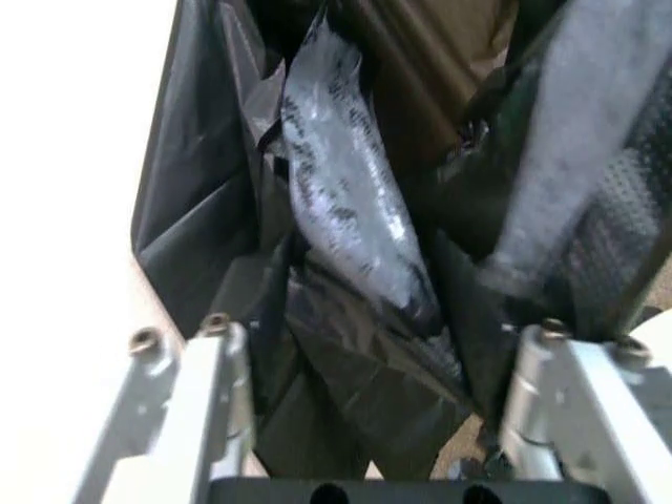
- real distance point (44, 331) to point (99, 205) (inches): 2
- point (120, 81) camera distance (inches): 7
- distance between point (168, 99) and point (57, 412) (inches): 5
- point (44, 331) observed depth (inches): 7
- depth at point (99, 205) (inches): 7
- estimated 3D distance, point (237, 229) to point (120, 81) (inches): 3
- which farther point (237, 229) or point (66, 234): point (237, 229)
